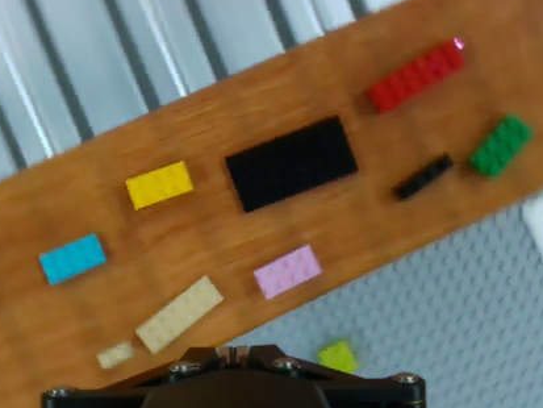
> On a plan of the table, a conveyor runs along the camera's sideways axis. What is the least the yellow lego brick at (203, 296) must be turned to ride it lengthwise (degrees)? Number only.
39
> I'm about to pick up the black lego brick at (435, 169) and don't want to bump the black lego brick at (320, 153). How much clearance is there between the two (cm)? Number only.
2
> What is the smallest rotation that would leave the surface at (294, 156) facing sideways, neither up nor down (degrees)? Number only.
89
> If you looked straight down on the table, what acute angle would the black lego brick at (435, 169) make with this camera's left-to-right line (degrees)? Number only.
34
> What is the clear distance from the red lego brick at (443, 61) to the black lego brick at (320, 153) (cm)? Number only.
2
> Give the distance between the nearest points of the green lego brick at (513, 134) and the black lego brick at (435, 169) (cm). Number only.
1
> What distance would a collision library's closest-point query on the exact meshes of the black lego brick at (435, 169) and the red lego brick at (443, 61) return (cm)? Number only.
3
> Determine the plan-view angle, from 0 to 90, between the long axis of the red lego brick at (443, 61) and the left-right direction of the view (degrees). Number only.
31
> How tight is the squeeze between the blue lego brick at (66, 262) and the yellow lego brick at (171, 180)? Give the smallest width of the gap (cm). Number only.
3
